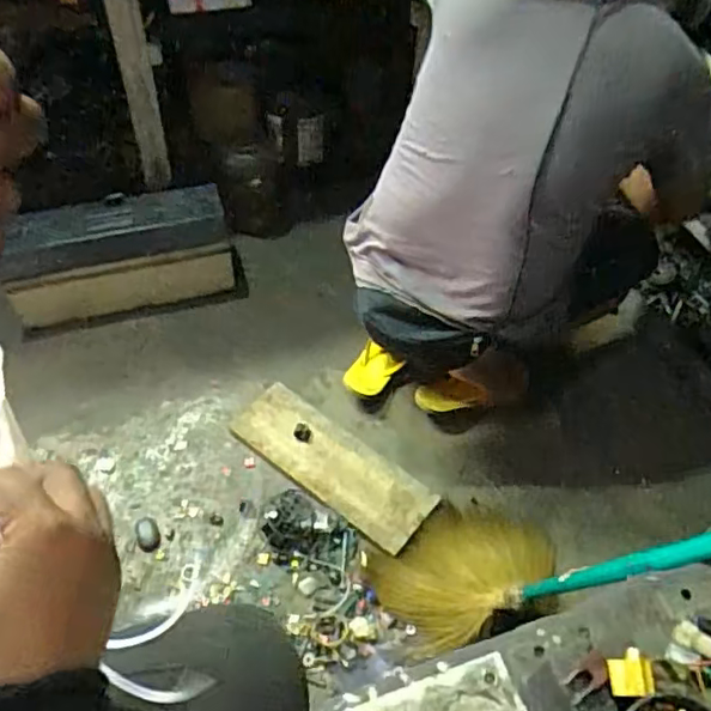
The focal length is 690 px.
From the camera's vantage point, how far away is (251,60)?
1613mm

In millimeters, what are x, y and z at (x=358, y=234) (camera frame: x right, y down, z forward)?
(5, -216, 1231)

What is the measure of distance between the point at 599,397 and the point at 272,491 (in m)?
0.84

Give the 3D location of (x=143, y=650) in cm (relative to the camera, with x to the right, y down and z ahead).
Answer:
(-13.9, 19.2, 45.0)

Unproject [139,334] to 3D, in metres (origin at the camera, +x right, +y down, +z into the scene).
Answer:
(-0.498, -0.048, 1.585)

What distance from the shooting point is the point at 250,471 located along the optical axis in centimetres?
135.6

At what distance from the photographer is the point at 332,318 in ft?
5.95

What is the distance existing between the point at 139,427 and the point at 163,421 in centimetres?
6.9

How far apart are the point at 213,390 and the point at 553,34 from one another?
94.4 cm

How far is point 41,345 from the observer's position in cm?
158.1

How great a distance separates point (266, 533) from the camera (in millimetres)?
1255

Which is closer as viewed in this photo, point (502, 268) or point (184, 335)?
point (502, 268)

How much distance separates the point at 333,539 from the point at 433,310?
448 millimetres

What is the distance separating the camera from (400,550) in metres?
1.24

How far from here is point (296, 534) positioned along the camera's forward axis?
4.110 feet

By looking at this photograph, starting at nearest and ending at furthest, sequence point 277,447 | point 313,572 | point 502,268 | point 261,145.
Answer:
1. point 502,268
2. point 313,572
3. point 277,447
4. point 261,145

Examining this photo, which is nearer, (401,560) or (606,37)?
(606,37)

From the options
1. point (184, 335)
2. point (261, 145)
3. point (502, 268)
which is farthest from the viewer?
point (261, 145)

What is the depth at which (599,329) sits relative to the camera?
1.70 m

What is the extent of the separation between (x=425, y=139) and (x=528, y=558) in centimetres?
76.2

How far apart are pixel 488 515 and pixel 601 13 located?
848 mm

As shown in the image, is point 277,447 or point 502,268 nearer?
point 502,268

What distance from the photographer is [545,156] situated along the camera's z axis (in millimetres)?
988
